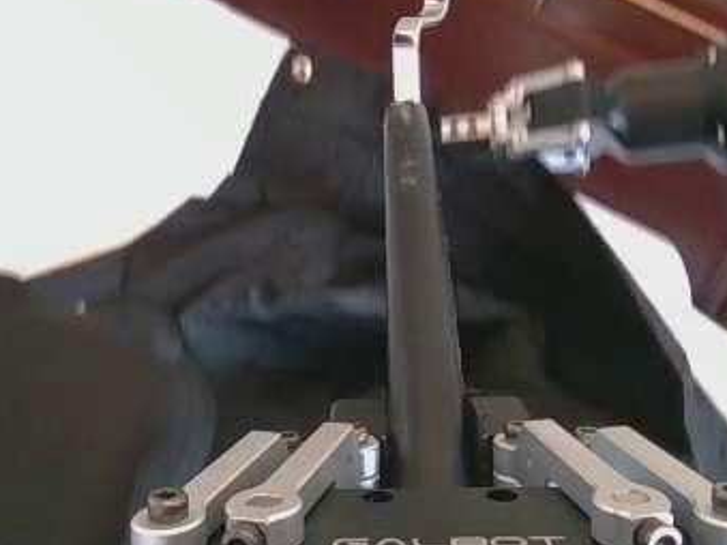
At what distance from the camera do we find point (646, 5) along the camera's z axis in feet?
5.77

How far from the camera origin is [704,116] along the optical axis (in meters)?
0.43

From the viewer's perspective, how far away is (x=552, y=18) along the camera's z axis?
71.59 inches

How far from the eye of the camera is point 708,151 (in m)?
0.44

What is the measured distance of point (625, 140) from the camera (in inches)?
17.16
